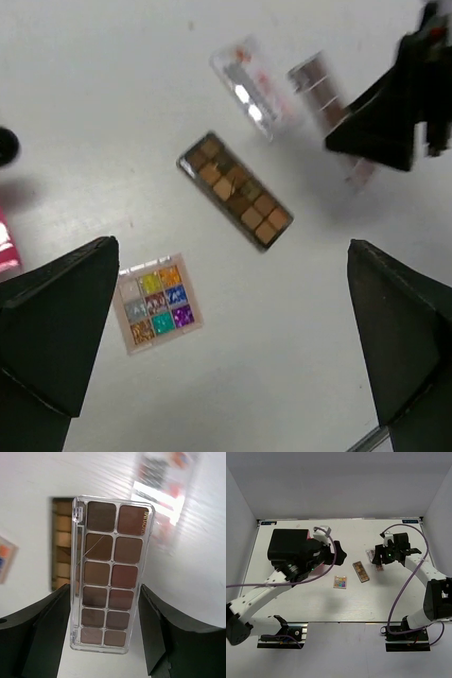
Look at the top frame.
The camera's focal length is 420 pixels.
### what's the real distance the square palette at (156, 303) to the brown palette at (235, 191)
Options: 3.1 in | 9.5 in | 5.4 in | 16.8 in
5.4 in

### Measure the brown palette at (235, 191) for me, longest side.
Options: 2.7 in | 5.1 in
5.1 in

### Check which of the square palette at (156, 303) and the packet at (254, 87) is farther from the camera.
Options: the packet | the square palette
the packet

